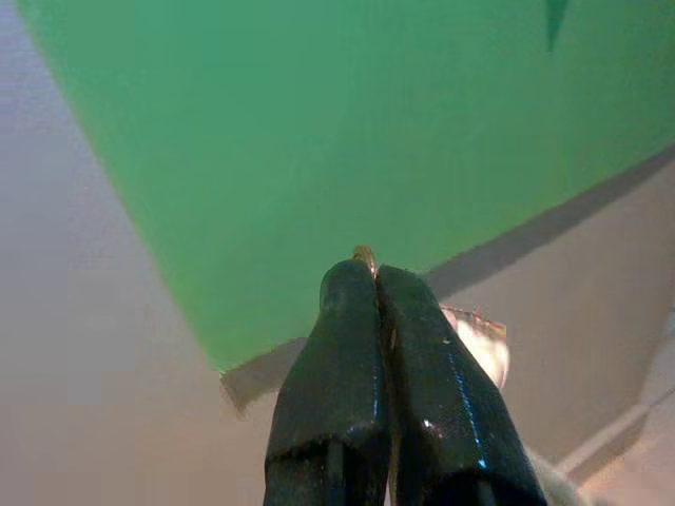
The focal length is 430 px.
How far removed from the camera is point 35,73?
165 millimetres

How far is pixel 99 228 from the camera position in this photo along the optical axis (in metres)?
0.20

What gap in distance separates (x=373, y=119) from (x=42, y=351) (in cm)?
21.0

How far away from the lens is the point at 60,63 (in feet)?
0.55

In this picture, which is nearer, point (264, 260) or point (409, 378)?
point (409, 378)

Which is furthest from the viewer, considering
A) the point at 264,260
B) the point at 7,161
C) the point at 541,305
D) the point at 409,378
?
the point at 541,305

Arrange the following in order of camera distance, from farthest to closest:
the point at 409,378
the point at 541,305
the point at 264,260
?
1. the point at 541,305
2. the point at 264,260
3. the point at 409,378

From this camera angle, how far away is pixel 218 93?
0.644 ft

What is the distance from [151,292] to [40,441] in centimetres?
10.6

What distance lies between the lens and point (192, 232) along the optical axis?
0.712 ft

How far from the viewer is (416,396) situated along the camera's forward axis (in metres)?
0.06

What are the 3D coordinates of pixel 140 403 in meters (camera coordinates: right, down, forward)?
(-0.119, 0.089, 0.255)

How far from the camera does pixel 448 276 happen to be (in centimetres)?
34.3

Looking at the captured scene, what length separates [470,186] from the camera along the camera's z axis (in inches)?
11.67

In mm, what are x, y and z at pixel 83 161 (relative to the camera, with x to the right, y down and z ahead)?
(-112, -40, 185)

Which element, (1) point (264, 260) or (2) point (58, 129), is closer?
(2) point (58, 129)

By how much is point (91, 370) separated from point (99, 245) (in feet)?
0.25

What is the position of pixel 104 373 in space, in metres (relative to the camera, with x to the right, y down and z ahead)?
(-0.130, 0.066, 0.235)

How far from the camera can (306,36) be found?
0.670 feet

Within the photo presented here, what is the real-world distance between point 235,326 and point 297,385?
199 millimetres

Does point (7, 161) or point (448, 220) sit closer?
point (7, 161)

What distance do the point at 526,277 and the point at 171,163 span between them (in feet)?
1.09

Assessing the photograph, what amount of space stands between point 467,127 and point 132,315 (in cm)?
22.7
